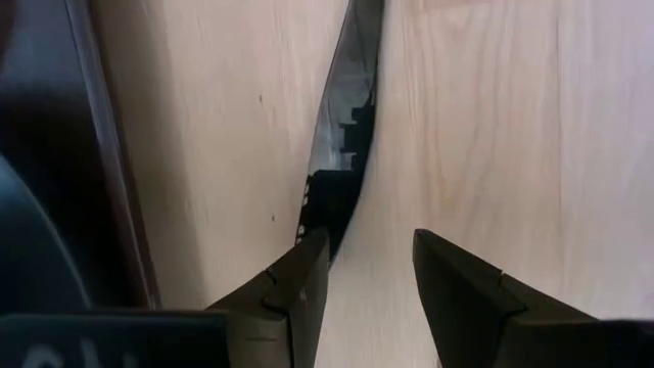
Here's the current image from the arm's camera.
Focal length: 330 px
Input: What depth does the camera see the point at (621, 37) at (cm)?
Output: 10.4 centimeters
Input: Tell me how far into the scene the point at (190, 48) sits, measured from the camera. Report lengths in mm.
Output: 133 millimeters
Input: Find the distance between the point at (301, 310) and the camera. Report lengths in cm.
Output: 6.8 centimeters
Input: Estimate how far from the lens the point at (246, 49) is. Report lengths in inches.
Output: 5.0 inches
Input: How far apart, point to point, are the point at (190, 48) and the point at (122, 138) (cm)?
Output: 4.5 centimeters
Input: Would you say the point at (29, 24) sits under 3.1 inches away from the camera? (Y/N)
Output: N
